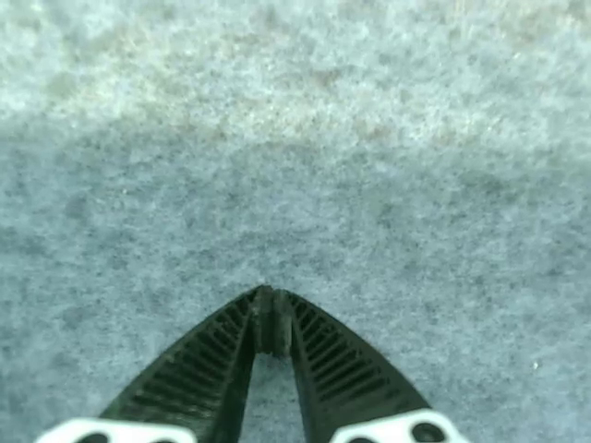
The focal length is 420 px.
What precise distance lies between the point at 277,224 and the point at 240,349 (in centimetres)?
3.8

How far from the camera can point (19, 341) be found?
4.87 inches

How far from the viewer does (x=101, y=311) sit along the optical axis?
123 millimetres

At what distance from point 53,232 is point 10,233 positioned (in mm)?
12

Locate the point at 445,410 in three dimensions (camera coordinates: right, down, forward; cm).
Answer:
(4.2, 5.7, 12.8)

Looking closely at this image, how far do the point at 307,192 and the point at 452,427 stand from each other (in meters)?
0.068

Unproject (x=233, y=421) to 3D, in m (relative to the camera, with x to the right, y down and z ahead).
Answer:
(-0.015, 0.041, 0.086)

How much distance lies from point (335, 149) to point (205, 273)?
5.2 cm

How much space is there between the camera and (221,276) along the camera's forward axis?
0.121 metres

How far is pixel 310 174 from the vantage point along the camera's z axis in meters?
0.117

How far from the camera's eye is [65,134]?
0.376 ft

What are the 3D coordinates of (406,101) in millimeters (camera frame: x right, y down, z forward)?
(27, -33, 113)

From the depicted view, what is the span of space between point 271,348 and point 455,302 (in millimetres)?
55

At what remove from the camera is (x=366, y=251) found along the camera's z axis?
120mm

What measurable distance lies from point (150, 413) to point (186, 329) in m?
0.047

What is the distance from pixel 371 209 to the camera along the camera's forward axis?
11.8 cm

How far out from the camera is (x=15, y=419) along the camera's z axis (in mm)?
128

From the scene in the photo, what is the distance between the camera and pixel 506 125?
0.375 ft
